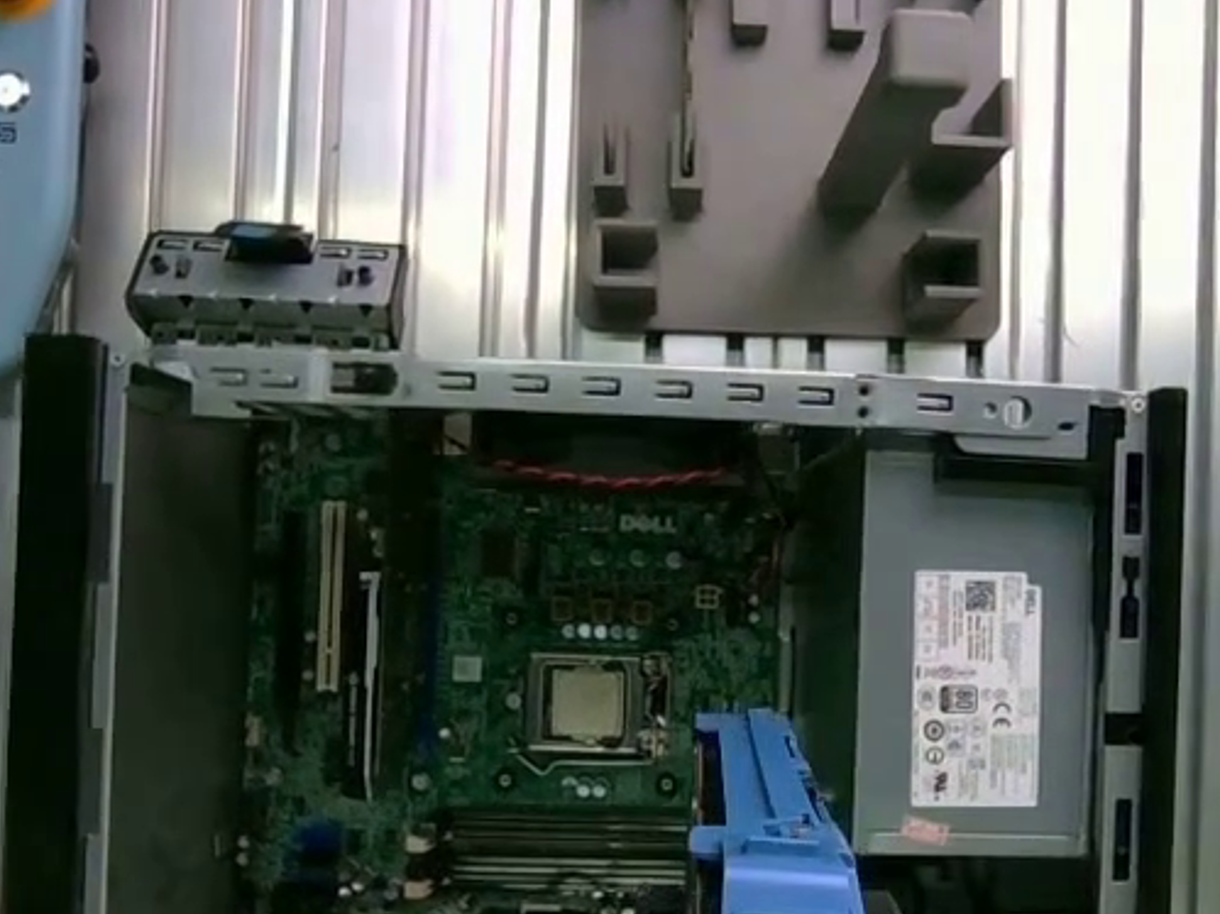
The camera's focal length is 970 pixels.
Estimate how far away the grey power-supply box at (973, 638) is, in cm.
31.8
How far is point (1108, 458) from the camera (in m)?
0.312
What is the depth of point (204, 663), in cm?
39.6
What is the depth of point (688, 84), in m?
0.456
